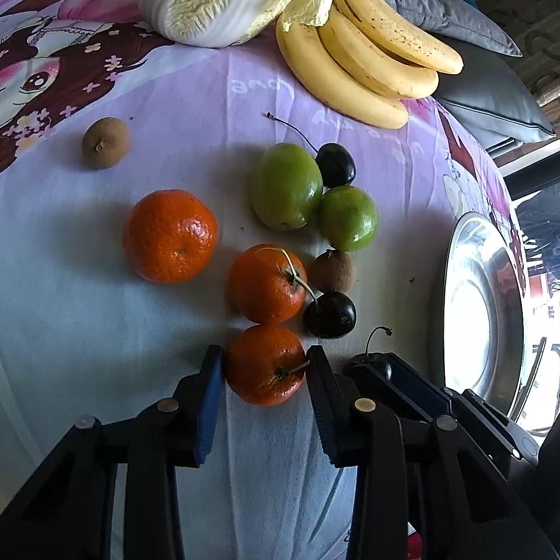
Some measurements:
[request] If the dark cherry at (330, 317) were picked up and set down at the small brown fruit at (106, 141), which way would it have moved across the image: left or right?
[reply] left
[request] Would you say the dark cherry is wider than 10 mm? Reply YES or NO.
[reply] YES
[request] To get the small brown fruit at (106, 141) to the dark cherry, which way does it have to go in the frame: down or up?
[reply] down
